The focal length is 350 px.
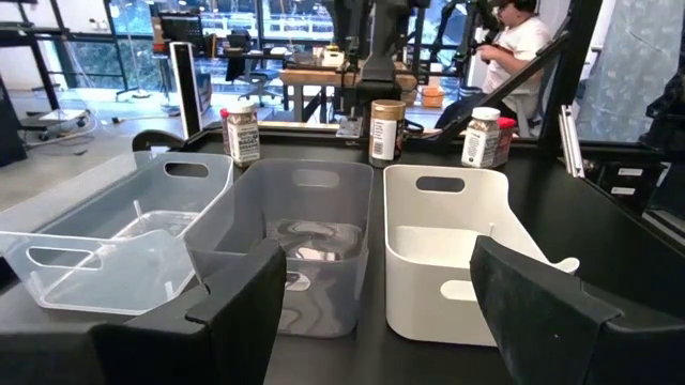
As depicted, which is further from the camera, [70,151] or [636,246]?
[70,151]

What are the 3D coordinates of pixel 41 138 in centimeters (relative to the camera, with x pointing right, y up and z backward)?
(-260.1, 50.7, -293.9)

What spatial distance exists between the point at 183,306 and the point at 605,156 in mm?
937

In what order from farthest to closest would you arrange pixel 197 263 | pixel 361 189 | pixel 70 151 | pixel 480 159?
pixel 70 151 > pixel 480 159 > pixel 361 189 > pixel 197 263

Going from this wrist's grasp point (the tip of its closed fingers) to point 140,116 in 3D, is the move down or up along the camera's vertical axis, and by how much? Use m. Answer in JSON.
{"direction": "up", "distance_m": 0.805}

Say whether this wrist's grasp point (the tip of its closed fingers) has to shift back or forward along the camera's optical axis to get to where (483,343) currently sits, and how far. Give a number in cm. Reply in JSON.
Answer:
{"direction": "forward", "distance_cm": 19.4}

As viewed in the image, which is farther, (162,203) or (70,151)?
(70,151)

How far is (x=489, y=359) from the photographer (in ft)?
0.97

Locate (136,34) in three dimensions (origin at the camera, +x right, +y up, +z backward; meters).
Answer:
(-1.990, 1.555, -3.277)

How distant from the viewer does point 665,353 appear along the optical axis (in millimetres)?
48

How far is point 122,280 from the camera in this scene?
31.4 cm

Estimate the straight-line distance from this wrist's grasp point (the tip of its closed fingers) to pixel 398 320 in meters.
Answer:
0.22

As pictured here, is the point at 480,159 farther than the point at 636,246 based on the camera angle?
Yes

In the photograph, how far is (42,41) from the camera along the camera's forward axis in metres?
3.23

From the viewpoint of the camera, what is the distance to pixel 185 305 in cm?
6.4

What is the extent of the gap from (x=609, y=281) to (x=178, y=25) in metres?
3.04

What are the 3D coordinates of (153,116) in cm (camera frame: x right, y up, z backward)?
(-185.1, 78.9, -333.1)

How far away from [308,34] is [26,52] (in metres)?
2.57

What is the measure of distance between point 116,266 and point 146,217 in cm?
21.6

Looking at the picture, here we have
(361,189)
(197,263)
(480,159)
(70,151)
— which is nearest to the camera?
(197,263)

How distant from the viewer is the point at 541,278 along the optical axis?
0.08 meters

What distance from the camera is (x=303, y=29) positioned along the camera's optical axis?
3.08m

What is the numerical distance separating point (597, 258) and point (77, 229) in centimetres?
63.5

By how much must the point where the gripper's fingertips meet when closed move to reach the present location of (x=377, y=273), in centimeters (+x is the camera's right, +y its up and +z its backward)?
(2.6, -6.6, -28.1)

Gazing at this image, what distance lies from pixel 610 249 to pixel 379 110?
1.355 ft

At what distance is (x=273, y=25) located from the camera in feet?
10.04

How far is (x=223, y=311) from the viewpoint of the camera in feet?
0.20
